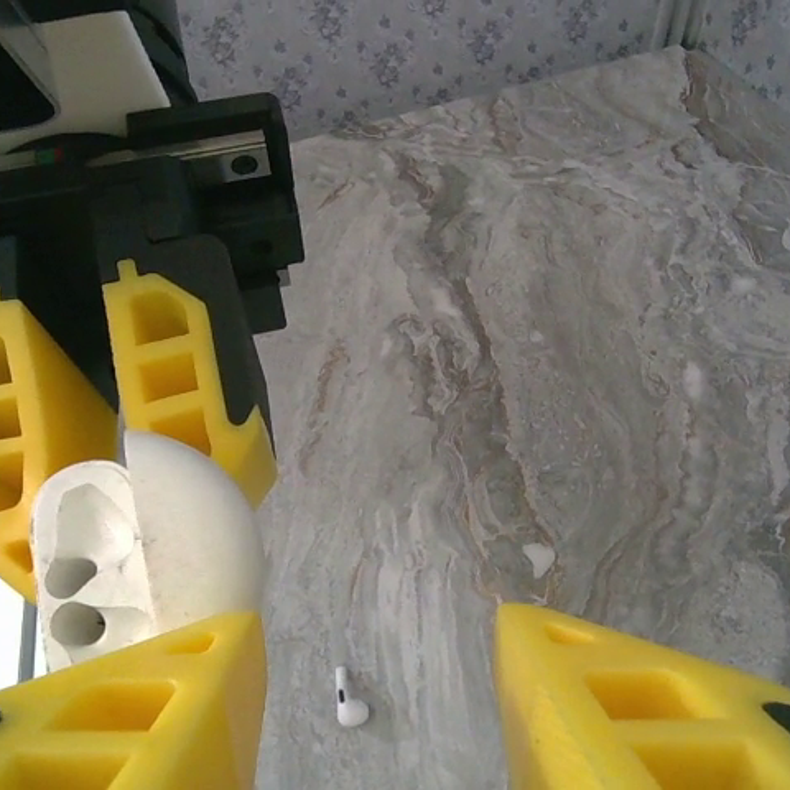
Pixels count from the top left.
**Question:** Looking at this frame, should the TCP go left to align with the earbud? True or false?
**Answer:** true

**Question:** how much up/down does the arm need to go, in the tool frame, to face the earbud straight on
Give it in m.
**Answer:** Looks like 0.233 m down.

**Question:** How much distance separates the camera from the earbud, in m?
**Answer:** 0.346 m or so.

